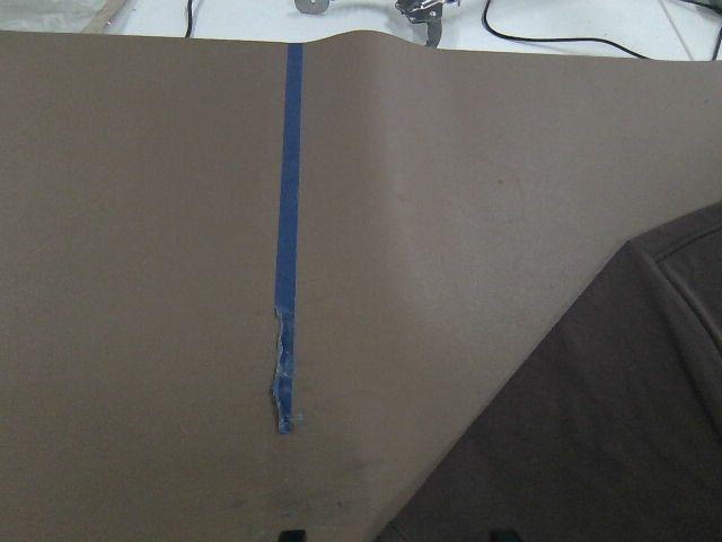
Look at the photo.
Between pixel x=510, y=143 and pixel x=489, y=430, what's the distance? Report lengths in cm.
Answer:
17.6
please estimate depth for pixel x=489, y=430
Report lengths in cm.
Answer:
23.0
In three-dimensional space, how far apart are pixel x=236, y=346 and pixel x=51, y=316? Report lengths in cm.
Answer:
8.7
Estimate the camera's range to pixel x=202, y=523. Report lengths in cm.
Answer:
20.4
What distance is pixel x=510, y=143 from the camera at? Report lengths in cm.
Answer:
31.9
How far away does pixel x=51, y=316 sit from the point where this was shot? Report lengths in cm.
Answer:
24.2
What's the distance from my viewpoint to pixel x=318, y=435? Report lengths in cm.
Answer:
22.4
